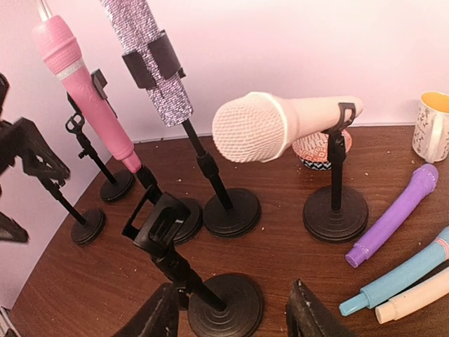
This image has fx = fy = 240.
1. Viewing this image upside down (turned, not mirrored), which side of the yellow-lined mug located at <431, 136> is the microphone located at <256, 126> on, right or left?
right
2. Between the microphone located at <256, 126> and the yellow-lined mug located at <431, 136>, which would min() with key set to pixel x return, the yellow-lined mug located at <431, 136> or the microphone located at <256, 126>?
the microphone
